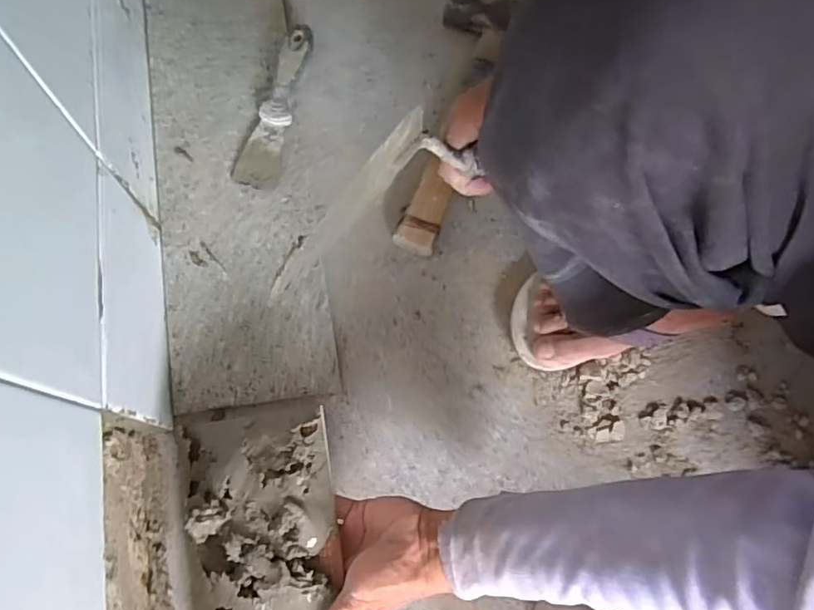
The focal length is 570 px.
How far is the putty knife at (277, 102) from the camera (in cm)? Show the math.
Edge pixels: (308, 26), (250, 188)
Actual span across the view ≈ 17.6 cm
Span in the image = √((308 - 250)² + (188 - 26)²) = 172 px
Depth = focal length × actual span / span in the image = 570 × 17.6 / 172 = 58.3 cm
